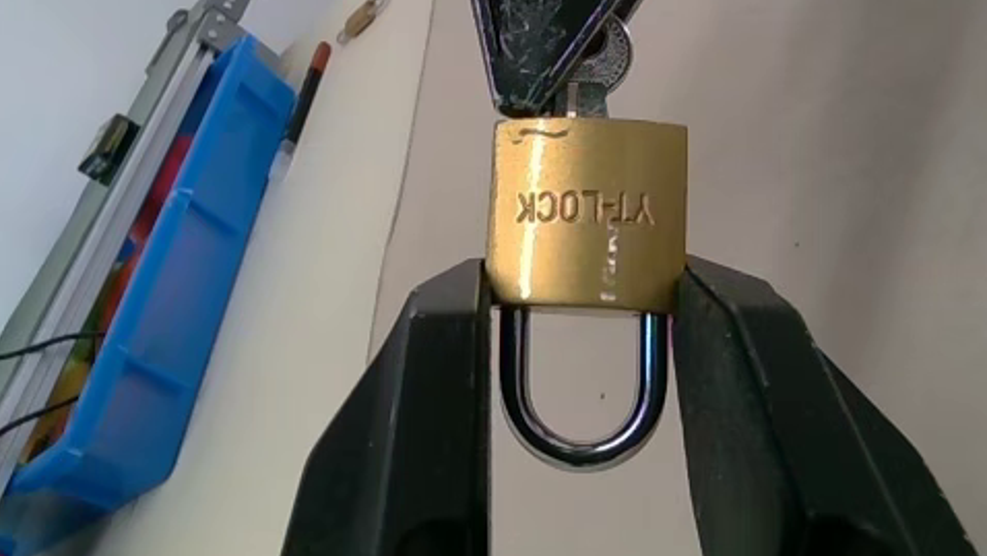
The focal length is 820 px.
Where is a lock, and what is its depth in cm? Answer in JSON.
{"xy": [587, 191], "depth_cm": 9.2}
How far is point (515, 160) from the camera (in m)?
0.094
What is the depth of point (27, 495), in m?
0.422
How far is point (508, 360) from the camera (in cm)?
9.2
